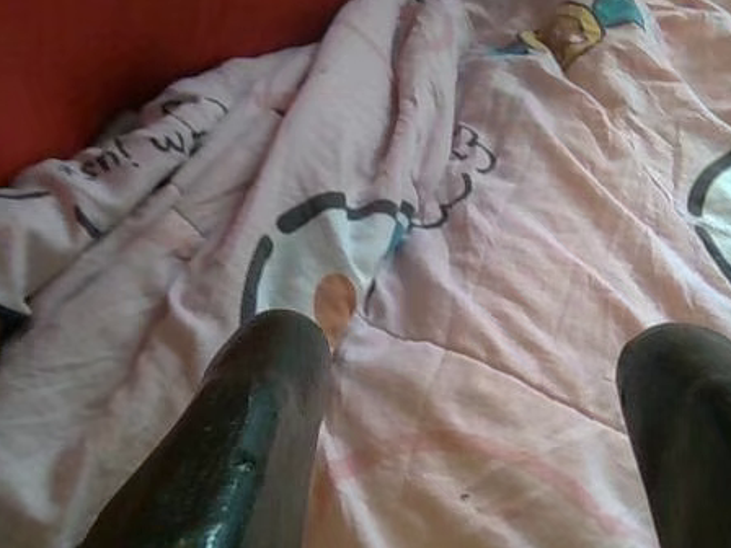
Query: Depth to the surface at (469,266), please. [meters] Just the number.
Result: 0.373
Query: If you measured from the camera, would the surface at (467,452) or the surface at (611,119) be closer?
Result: surface at (467,452)
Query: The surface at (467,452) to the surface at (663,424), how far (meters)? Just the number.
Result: 0.224
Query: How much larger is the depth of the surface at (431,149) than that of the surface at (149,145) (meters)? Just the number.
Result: 0.087
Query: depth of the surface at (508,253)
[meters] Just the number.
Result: 0.379
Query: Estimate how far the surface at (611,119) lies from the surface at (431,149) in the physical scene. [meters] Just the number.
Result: 0.143
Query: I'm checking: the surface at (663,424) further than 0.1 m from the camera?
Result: No
